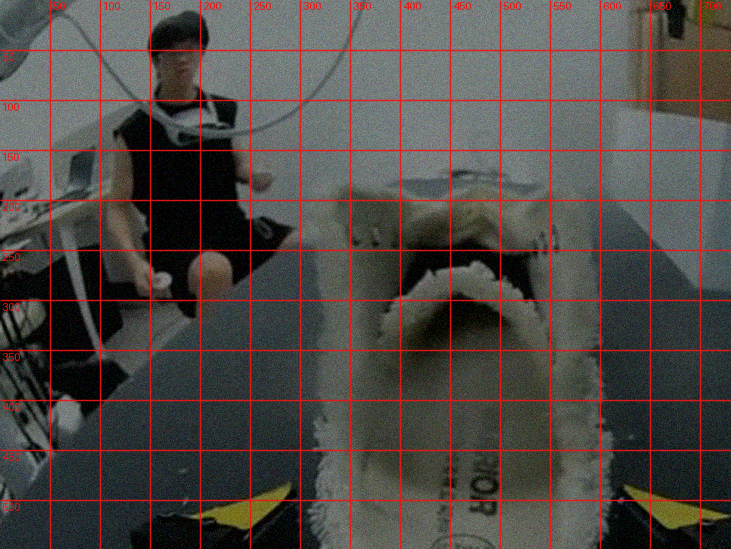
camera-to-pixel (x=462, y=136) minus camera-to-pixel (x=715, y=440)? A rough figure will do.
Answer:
Subtracting the depth of pixel (x=715, y=440) from that of pixel (x=462, y=136) gives 132 centimetres.
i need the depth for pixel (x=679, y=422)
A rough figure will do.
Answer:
In this image, the depth of pixel (x=679, y=422) is roughly 15 centimetres.
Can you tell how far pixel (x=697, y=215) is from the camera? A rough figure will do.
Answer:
In camera coordinates, pixel (x=697, y=215) has a depth of 27 centimetres.
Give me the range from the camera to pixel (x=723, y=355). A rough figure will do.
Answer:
The distance between the lens and pixel (x=723, y=355) is 19 centimetres.
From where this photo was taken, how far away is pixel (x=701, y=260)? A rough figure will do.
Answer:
The range from the camera to pixel (x=701, y=260) is 26 centimetres.
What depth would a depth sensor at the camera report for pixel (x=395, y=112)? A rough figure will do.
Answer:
The camera sees pixel (x=395, y=112) at a depth of 151 centimetres.
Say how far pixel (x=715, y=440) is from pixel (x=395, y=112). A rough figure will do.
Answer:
The straight-line distance between pixel (x=715, y=440) and pixel (x=395, y=112) is 153 centimetres.
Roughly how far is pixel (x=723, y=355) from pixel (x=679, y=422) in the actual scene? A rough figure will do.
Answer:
The straight-line distance between pixel (x=723, y=355) and pixel (x=679, y=422) is 8 centimetres.
